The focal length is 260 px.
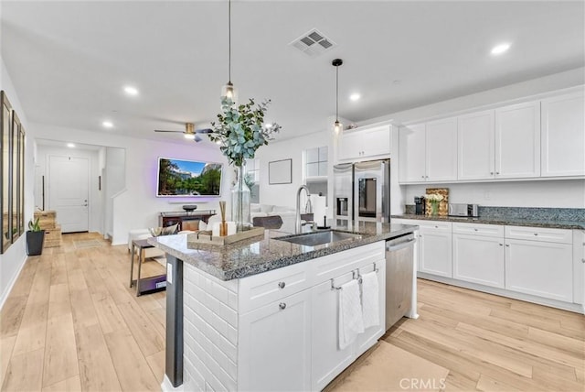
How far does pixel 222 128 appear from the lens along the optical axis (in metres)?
1.54

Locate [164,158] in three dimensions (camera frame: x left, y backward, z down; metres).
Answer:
(3.30, -6.67, -0.96)

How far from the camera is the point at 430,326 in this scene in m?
2.38

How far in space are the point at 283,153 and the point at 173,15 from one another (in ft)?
15.4

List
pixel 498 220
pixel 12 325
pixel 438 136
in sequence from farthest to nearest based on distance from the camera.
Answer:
pixel 438 136, pixel 498 220, pixel 12 325

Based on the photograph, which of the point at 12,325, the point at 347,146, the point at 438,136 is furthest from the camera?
the point at 347,146

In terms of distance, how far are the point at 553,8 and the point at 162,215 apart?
7232mm

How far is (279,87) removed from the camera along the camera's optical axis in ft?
11.3

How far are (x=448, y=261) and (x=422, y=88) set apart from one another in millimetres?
2329

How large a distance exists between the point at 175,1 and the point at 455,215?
13.4 feet

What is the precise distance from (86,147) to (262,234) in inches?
335

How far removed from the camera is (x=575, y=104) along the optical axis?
2775 mm

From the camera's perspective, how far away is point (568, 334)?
7.35 feet

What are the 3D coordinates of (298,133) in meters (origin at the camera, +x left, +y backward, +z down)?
(-0.14, -5.92, -1.44)

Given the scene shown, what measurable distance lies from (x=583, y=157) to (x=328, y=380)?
3472mm

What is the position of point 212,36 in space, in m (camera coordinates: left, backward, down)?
(0.72, -2.30, -1.43)

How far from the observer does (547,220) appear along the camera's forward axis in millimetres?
3090

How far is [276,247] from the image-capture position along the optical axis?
1.47 meters

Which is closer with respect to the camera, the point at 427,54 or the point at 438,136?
the point at 427,54

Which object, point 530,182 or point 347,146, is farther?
point 347,146

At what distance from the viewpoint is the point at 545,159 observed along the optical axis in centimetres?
296

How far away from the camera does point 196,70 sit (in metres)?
2.94

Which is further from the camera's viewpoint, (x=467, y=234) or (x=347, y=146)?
(x=347, y=146)
